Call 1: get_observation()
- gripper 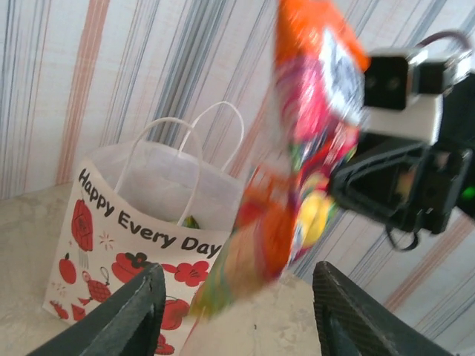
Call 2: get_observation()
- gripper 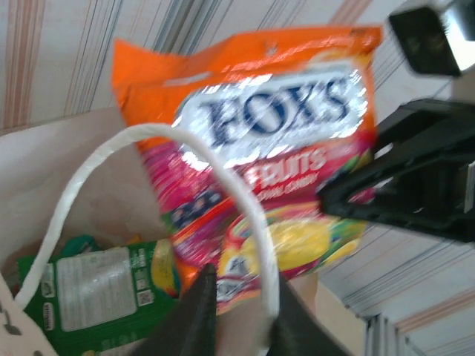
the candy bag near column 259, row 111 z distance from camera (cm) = 13.1
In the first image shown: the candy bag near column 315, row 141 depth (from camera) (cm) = 11.4
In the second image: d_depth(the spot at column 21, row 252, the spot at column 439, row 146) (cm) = 9.5
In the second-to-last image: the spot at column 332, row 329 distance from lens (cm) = 8.1
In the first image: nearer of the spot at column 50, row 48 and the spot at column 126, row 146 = spot at column 126, row 146
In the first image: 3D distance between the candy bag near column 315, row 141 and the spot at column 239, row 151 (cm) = 69.2
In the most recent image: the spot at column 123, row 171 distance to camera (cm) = 25.5
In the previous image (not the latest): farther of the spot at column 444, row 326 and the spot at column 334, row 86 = spot at column 444, row 326
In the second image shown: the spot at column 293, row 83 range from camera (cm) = 13.5
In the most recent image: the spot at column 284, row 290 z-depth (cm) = 7.3
